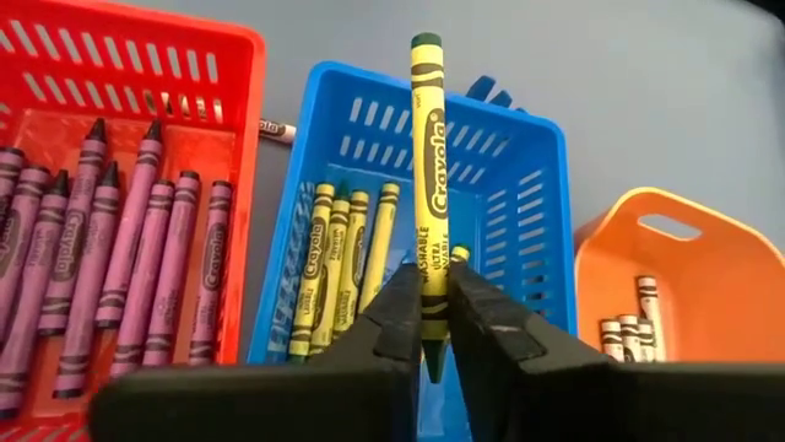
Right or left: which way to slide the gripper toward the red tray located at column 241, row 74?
Looks like left.
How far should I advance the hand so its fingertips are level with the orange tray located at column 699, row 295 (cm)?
Something like 9.0 cm.
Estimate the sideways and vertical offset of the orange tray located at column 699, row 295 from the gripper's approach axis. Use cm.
Go 15.5 cm right and 5.6 cm down.
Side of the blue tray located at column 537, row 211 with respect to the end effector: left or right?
Pretty sure it's right.
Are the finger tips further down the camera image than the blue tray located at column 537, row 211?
Yes.
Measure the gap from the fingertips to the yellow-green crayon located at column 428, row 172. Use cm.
3.2 cm.
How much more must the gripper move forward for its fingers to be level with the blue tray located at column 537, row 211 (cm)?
About 7.1 cm.
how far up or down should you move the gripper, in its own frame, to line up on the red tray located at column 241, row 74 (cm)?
The gripper should go 5.5 cm up.
